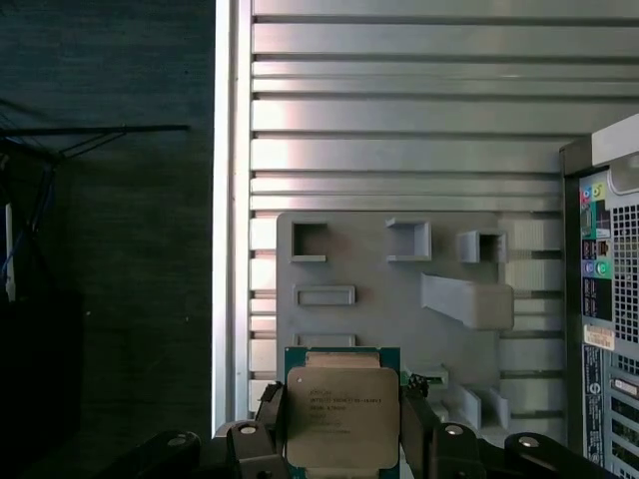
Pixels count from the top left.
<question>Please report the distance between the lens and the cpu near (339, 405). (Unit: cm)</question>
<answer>15 cm</answer>
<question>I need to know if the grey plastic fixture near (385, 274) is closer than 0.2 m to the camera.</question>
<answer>no</answer>
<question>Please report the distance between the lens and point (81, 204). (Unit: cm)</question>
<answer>123 cm</answer>
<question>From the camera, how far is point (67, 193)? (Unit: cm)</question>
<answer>123 cm</answer>
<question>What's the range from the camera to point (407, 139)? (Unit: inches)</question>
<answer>16 in</answer>
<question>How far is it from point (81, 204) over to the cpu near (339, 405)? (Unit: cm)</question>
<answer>133 cm</answer>
